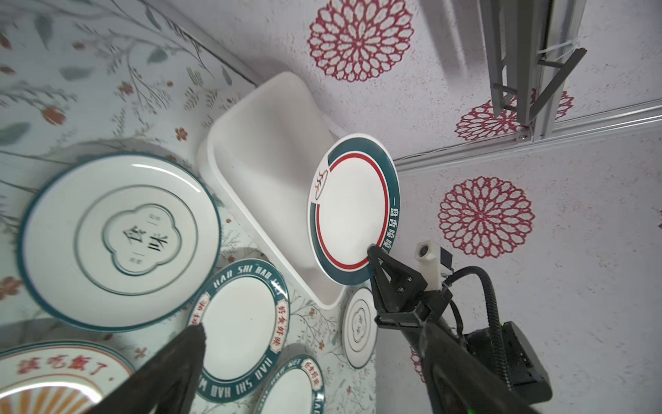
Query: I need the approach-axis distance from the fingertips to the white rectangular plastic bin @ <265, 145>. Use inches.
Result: 13.2 inches
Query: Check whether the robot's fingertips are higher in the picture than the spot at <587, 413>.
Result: yes
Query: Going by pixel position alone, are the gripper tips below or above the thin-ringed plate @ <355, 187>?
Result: below
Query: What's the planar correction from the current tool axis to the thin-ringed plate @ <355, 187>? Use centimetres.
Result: right: 4.9 centimetres / down: 2.1 centimetres
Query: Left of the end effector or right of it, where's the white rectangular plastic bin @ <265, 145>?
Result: left
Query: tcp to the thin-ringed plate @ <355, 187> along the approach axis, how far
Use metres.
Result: 0.199 metres
